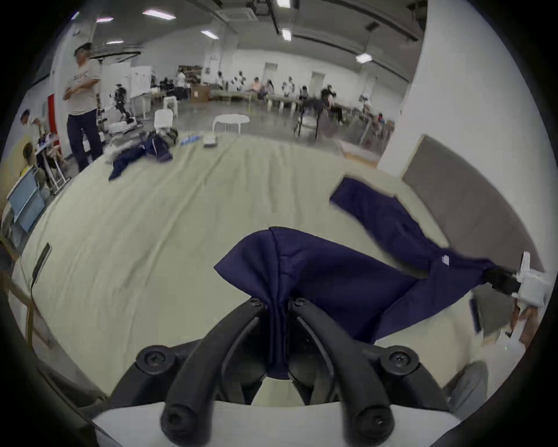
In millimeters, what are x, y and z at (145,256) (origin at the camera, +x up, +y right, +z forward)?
(-66, -275, 263)

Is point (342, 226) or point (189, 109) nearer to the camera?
point (342, 226)

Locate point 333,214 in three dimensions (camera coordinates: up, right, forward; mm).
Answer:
(28, 156, 460)

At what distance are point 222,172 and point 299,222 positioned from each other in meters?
0.312

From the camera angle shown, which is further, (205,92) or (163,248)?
(205,92)

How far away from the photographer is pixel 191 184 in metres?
0.441

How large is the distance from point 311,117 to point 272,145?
2.447 metres

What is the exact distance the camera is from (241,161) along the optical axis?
591 mm

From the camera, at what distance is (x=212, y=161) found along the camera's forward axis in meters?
0.555

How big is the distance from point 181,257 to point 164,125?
0.726m

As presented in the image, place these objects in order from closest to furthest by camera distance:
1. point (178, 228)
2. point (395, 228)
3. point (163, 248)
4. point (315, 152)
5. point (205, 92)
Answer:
point (163, 248) < point (178, 228) < point (395, 228) < point (315, 152) < point (205, 92)

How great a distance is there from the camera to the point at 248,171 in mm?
539

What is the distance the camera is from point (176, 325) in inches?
7.79

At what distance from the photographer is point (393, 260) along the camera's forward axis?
1.233ft

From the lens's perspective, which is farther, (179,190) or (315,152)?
(315,152)

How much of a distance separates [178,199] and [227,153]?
0.334 meters

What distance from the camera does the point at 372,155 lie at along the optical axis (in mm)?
3043

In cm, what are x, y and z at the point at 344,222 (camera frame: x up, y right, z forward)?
(0.5, 18.4, 44.5)

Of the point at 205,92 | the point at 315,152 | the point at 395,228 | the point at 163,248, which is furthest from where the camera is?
the point at 205,92

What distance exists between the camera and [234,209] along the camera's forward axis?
40.2 centimetres

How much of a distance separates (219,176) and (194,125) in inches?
118.02

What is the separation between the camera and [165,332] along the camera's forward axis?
18.4cm

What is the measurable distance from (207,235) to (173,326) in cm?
19.6
